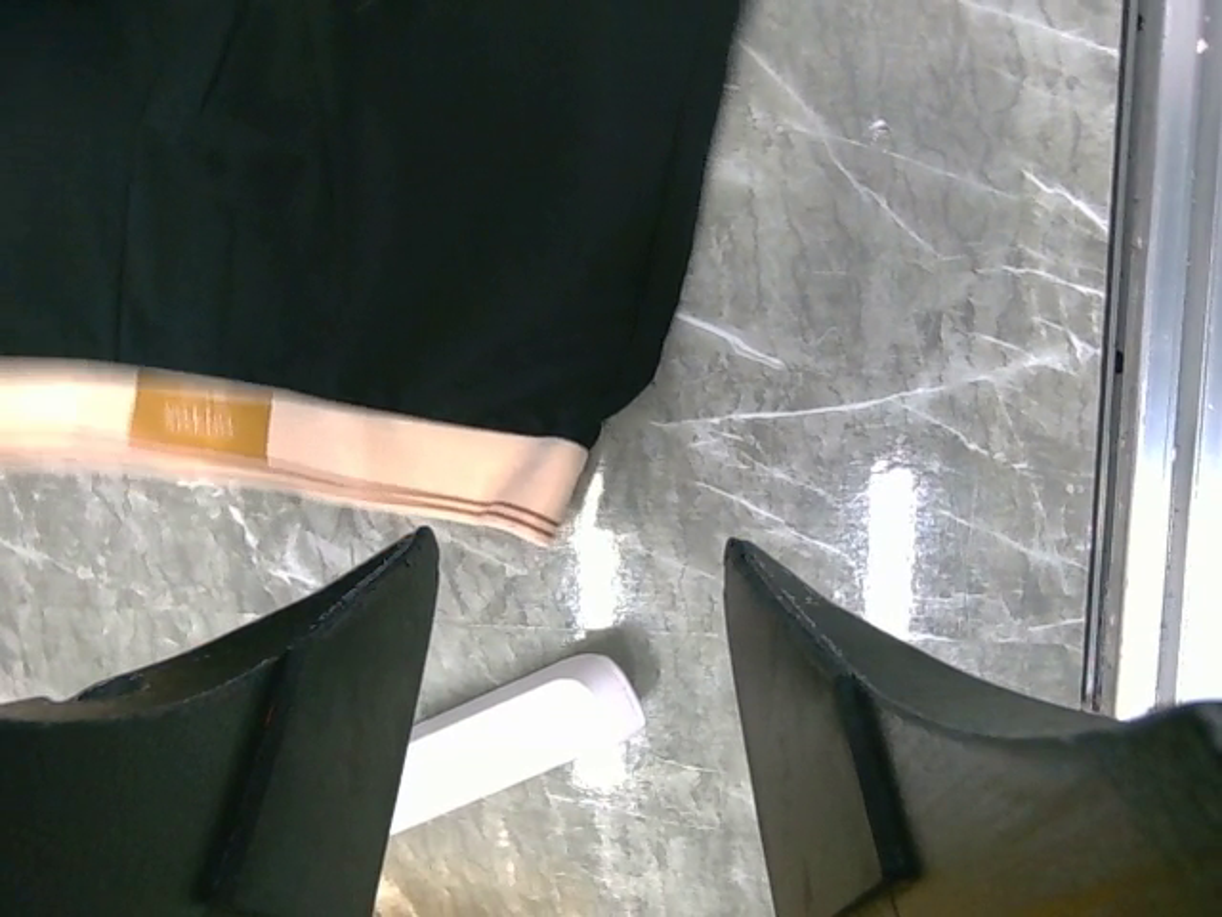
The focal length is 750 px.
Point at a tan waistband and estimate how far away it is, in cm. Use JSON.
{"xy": [96, 415], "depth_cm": 29.3}
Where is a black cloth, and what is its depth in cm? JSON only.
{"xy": [417, 209], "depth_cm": 26.7}
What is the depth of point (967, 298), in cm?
24.7
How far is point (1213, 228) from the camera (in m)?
0.233
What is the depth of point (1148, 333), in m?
0.240
